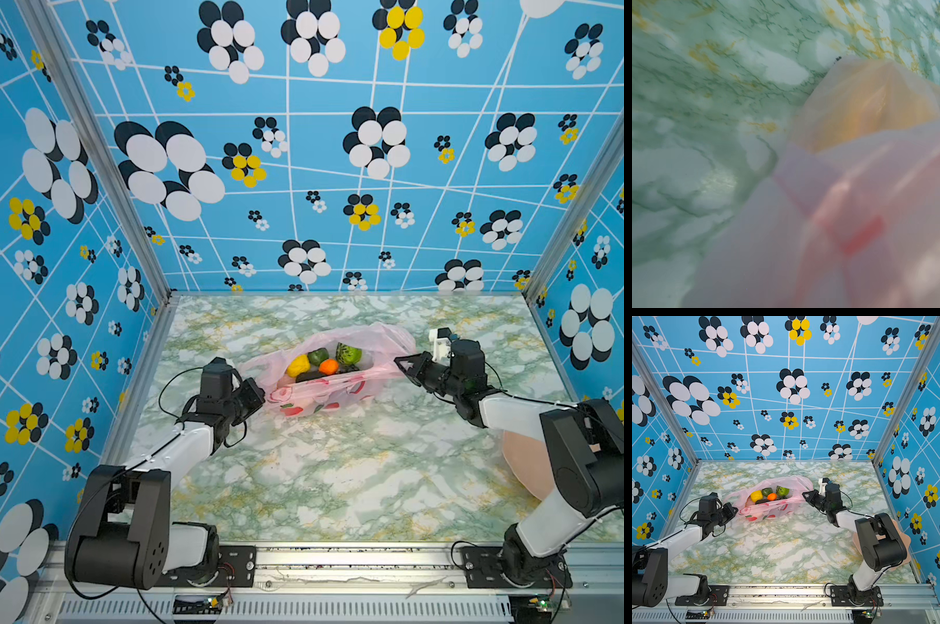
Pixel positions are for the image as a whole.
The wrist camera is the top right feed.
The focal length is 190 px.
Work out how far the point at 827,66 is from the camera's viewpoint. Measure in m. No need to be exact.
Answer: 0.18 metres
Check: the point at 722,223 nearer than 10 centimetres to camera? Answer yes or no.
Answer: No
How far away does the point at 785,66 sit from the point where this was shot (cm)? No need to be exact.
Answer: 16 centimetres
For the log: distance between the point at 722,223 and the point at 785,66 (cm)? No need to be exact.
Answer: 12 centimetres
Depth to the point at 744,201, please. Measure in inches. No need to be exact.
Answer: 6 inches
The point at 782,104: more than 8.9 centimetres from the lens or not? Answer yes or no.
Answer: Yes
